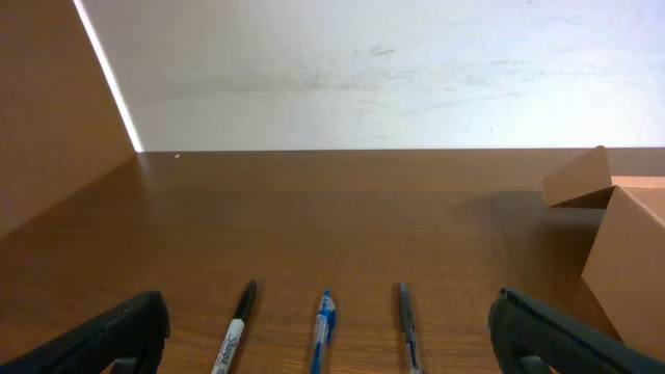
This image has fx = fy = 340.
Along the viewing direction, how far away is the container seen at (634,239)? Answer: Roughly 24 centimeters
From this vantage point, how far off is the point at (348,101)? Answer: Roughly 60 centimeters
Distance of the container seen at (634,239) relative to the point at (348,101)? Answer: Roughly 44 centimeters
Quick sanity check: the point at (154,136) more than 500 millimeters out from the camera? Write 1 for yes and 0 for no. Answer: 1
